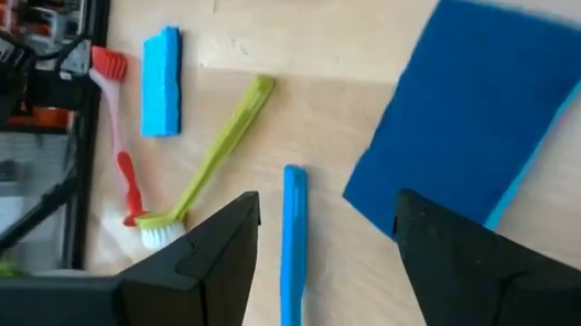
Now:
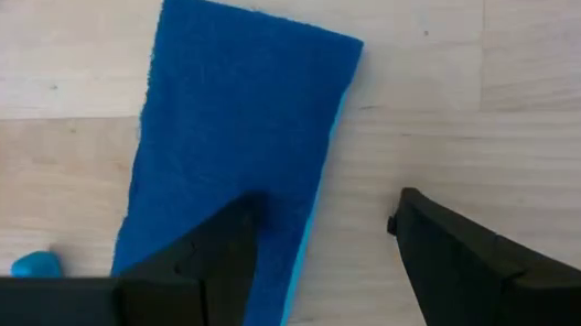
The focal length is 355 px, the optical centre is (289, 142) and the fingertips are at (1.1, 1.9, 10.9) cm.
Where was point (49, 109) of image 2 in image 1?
[331, 73]
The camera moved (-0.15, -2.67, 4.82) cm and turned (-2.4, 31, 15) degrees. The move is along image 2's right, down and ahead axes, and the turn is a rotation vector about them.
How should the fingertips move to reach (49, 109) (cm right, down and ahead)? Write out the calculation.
In image 1: (331, 73)
Lens distortion: small
Without the rotation = (331, 73) rotated by (2.4, -31, -15) degrees = (106, 67)
Disparity in x = 106 - 49 = 57 px
Pixels from centre = 106 - 289 = -183 px
Depth = (focal length * move right - pixels from centre * move ahead) / disparity = (355 * (-0.15) - (-183) * 4.82) / 57 = (-53.25 - (-882.06)) / 57 = 828.81 / 57 = 14.5 cm
Right of the camera = (x - centre x) * depth / focal length = (49 - 289) * 14.5 / 355 = -9.8 cm
Down from the camera = (y - centre y) * depth / focal length = (109 - 142) * 14.5 / 355 = -1.3 cm
From the fingertips = (right, down, depth) - fingertips = (-9.8, -1.3, 14.5) - (1.1, 1.9, 10.9) = (-10.9, -3.2, 3.6) cm
Is that point where the fingertips would close? no
